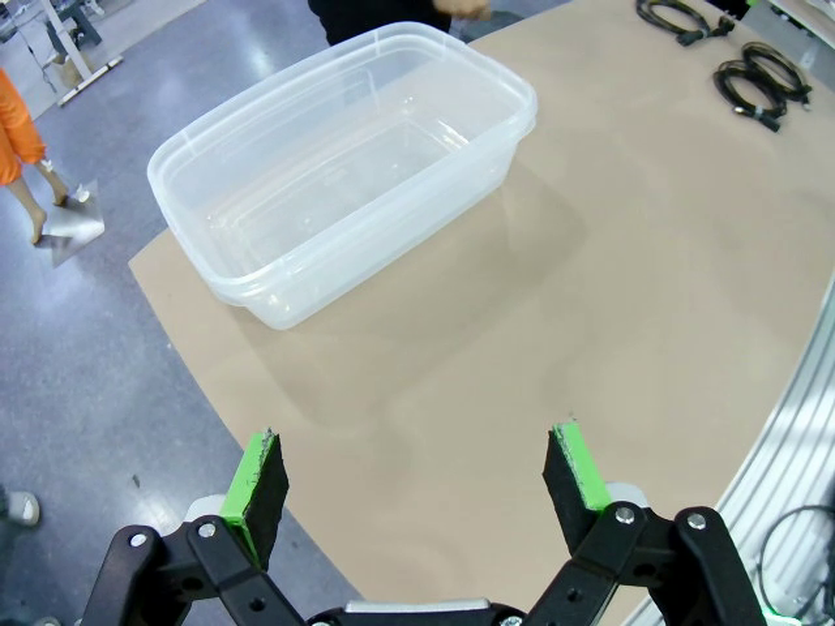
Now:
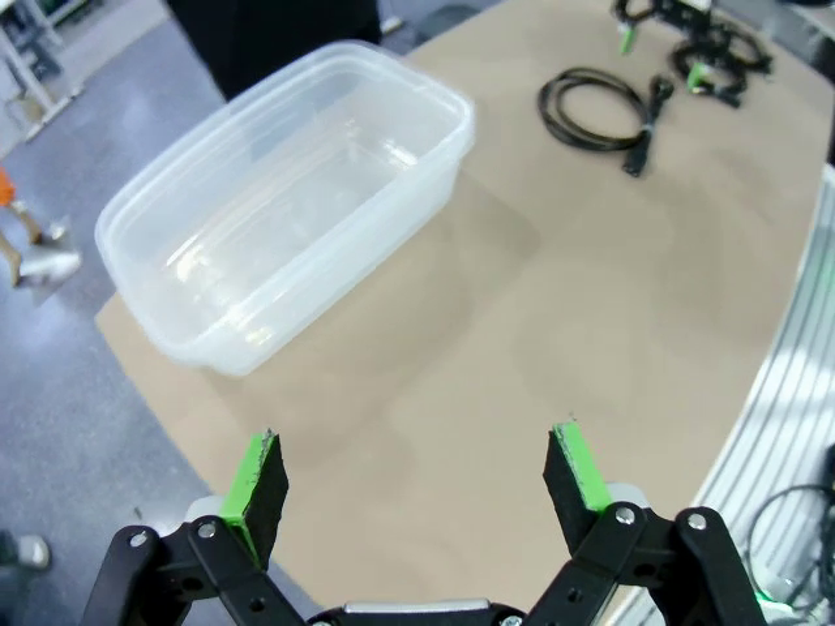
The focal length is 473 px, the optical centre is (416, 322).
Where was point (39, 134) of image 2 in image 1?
[74, 100]
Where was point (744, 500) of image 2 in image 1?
[757, 516]
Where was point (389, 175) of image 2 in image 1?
[444, 151]
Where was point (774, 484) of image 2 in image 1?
[786, 503]
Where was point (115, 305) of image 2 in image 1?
[151, 253]
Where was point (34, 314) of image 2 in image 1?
[51, 275]
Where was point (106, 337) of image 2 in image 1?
[139, 283]
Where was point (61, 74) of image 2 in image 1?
[100, 44]
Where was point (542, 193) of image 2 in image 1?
[590, 187]
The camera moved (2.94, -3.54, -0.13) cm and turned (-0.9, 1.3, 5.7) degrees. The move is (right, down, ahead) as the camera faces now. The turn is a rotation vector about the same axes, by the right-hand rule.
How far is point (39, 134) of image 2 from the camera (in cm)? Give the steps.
Same point in image 1: (74, 100)
Lens distortion: too large to triangulate
Estimated depth ≈ 205.2 cm
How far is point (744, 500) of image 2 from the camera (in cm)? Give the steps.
Same point in image 1: (757, 516)
Lens distortion: too large to triangulate
Estimated depth ≈ 47.5 cm
